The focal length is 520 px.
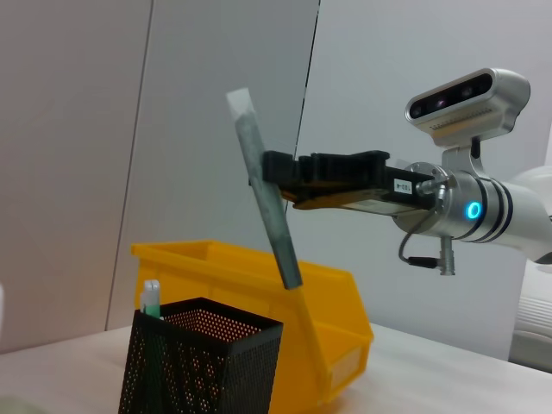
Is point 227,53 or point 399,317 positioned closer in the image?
point 227,53

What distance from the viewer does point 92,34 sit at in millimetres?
544

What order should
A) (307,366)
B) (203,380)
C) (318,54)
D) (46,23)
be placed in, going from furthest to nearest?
1. (318,54)
2. (46,23)
3. (307,366)
4. (203,380)

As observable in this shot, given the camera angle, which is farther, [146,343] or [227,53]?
[227,53]

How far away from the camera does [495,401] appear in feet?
1.966

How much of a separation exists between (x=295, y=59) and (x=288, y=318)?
58.8 centimetres

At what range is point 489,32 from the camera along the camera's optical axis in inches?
32.67

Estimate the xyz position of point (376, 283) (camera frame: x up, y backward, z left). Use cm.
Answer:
(-12.7, -90.3, -18.3)

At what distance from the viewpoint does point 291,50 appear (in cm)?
89.7

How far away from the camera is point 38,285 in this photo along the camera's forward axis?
21.10 inches

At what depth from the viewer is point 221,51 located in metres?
0.732

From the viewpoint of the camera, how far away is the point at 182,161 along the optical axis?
695mm

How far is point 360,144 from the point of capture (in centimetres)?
91.7

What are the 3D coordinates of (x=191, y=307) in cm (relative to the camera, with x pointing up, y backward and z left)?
(-7.1, -38.2, 5.7)

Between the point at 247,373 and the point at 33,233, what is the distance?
0.998ft

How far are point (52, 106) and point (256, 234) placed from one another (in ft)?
1.464

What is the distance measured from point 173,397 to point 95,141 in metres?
0.340

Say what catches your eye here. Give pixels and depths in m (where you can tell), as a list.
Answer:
- art knife (263,198)
- pen holder (200,366): 0.306 m
